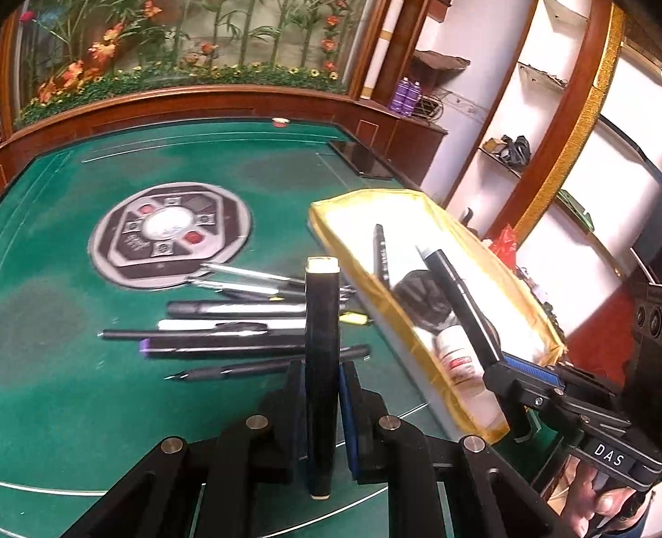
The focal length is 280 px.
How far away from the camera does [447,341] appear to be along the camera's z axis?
0.223m

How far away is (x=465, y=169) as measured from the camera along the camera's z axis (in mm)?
1187

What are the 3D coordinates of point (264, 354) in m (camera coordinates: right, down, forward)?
(-0.050, 0.063, 0.195)

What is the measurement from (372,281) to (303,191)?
0.690 ft

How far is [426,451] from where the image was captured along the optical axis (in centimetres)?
6.1

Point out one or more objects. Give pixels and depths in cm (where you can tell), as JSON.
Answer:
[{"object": "green table", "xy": [51, 390]}, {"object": "white bottle", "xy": [456, 359], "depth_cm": 20.5}, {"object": "dark phone", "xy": [363, 160], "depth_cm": 52.0}, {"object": "round grey panel", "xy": [169, 232], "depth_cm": 26.4}]

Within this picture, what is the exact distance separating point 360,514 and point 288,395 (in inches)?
5.04

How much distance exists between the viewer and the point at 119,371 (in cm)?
15.2

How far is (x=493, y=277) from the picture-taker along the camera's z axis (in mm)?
314

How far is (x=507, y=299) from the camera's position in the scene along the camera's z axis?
300mm

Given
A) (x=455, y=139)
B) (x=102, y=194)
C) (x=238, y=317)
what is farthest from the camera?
(x=455, y=139)

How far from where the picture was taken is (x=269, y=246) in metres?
0.288

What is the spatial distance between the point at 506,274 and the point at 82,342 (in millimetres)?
451

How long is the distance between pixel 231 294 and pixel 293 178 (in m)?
0.243

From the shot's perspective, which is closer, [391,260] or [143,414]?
[143,414]

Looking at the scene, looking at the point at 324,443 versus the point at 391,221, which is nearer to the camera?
the point at 324,443

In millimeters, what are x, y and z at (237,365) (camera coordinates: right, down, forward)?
(-68, 70, 185)

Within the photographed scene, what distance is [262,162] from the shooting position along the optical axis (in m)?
0.431
